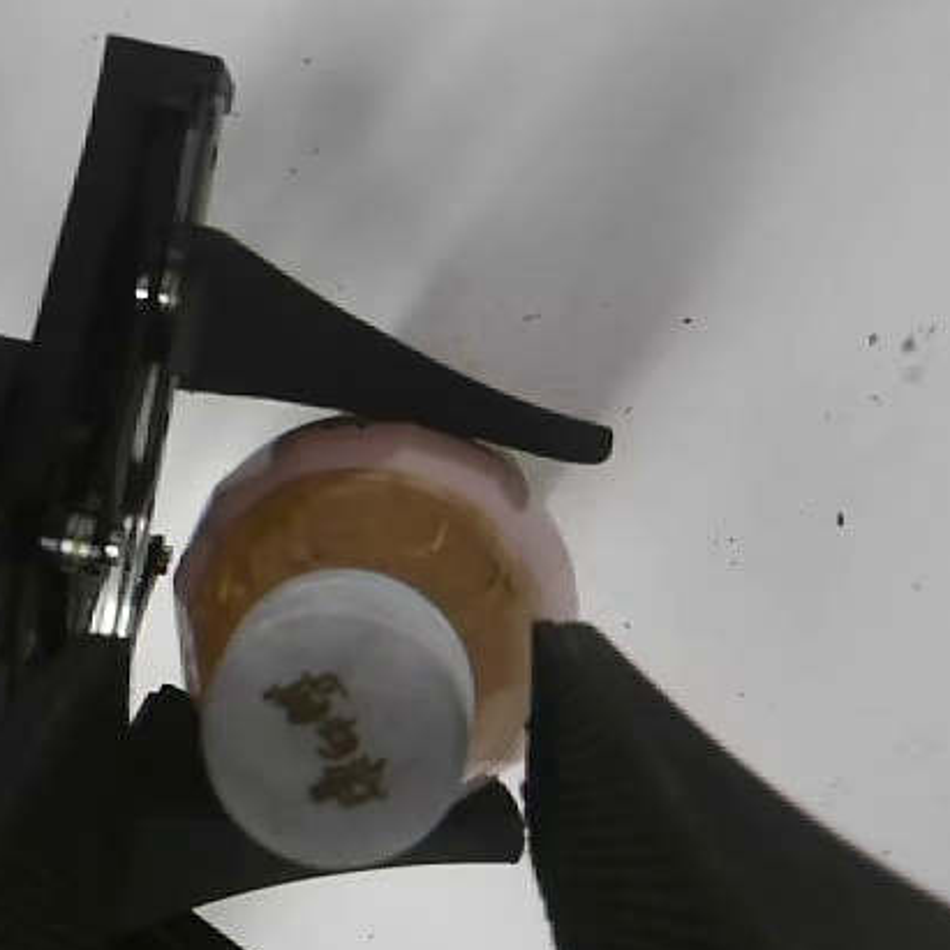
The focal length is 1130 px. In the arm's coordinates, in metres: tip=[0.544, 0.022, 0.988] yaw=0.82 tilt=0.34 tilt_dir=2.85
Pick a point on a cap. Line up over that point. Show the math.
Cap: pixel (338, 720)
Where the gripper would land: (332, 712)
Error right in the image ≈ 0.002 m
Error up in the image ≈ 0.005 m
Image right, in the arm's axes = (cos(yaw), sin(yaw)) = (cos(0.82), sin(0.82)) = (0.682, 0.731)
Image up, in the arm's axes = (-sin(yaw), cos(yaw)) = (-0.731, 0.682)
Move = error right * image right + error up * image up = 0.002 * (0.682, 0.731) + 0.005 * (-0.731, 0.682) = (-0.002, 0.005) m
New position = tip + move = (0.544, 0.022) + (-0.002, 0.005) = (0.542, 0.027) m
Distance to move = sqrt((-0.002)^2 + 0.005^2) = 0.005 m
Lined up before moving (within 0.02 m)? 0.005 < 0.02, so yes
